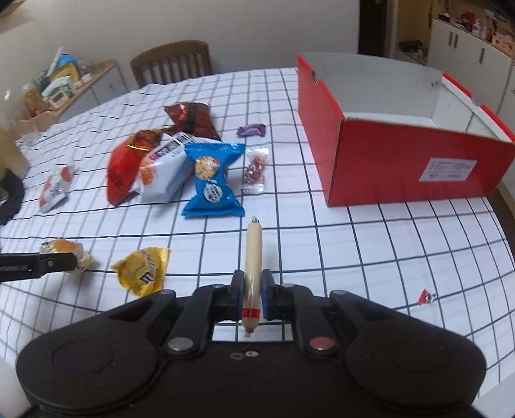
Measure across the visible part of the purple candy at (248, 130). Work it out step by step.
True size ≈ 4.2 cm
Edge pixels: (236, 131), (266, 130)
Size in the image = √((266 - 236)² + (131 - 130)²) = 30 px
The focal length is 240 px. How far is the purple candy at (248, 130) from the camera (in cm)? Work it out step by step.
Depth = focal length · true size / size in the image = 240 · 4.2 / 30 = 33.6 cm
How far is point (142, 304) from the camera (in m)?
0.08
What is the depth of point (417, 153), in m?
0.17
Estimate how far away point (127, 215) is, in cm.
26.6
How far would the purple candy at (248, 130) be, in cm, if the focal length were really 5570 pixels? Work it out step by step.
Depth = focal length · true size / size in the image = 5570 · 4.2 / 30 = 779.8 cm
